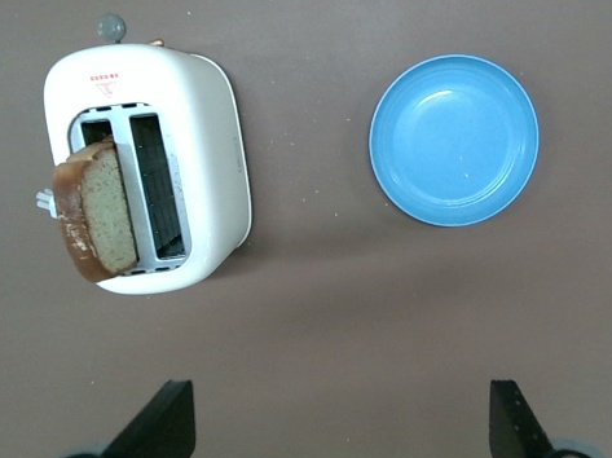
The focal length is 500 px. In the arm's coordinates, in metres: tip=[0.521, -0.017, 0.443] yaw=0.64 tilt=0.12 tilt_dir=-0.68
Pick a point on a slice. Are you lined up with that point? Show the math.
Slice: pixel (88, 185)
Going straight down, the gripper lands at: (355, 175)
Error right in the picture ≈ -0.203 m
Error up in the picture ≈ 0.031 m
Picture right, in the arm's axes = (cos(yaw), sin(yaw)) = (cos(0.64), sin(0.64)) = (0.802, 0.597)
Picture up, in the arm's axes = (-sin(yaw), cos(yaw)) = (-0.597, 0.802)
Move = error right × picture right + error up × picture up = -0.203 × (0.802, 0.597) + 0.031 × (-0.597, 0.802) = (-0.181, -0.096) m
Goal = tip + move = (0.521, -0.017) + (-0.181, -0.096) = (0.340, -0.113) m
Length of the move = √((-0.181)² + (-0.096)²) = 0.205 m
Lined up (within 0.02 m)? 0.205 ≥ 0.02, so no
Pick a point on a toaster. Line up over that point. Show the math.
Toaster: pixel (166, 104)
Going straight down, the gripper lands at: (355, 175)
Error right in the picture ≈ -0.158 m
Error up in the picture ≈ 0.090 m
Picture right, in the arm's axes = (cos(yaw), sin(yaw)) = (cos(0.64), sin(0.64)) = (0.802, 0.597)
Picture up, in the arm's axes = (-sin(yaw), cos(yaw)) = (-0.597, 0.802)
Move = error right × picture right + error up × picture up = -0.158 × (0.802, 0.597) + 0.090 × (-0.597, 0.802) = (-0.180, -0.022) m
Goal = tip + move = (0.521, -0.017) + (-0.180, -0.022) = (0.341, -0.039) m
Length of the move = √((-0.180)² + (-0.022)²) = 0.181 m
Lined up before moving (within 0.02 m)? 0.181 ≥ 0.02, so no
